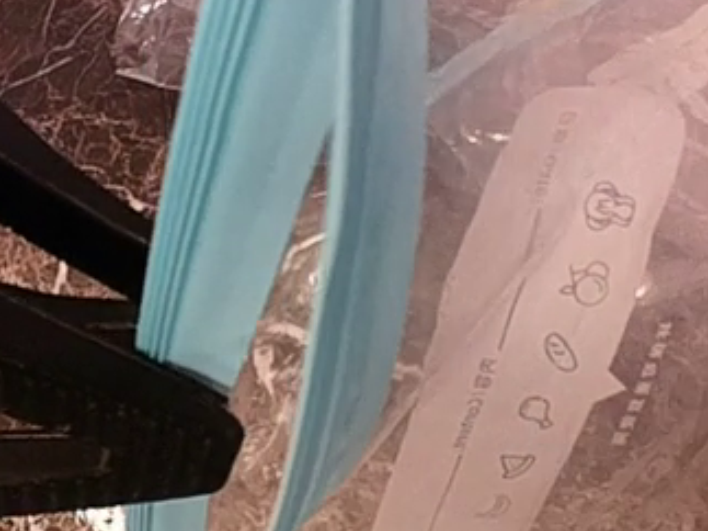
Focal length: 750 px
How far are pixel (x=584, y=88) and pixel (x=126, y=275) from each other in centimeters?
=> 22.5 cm.
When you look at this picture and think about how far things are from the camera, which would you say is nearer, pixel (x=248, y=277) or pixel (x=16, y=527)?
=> Pixel (x=248, y=277).
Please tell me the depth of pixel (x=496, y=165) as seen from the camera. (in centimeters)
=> 27.0 cm.
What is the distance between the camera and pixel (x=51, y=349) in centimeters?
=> 7.5 cm.
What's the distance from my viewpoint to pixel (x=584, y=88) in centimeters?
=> 27.5 cm.
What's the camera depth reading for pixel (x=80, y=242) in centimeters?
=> 9.4 cm.
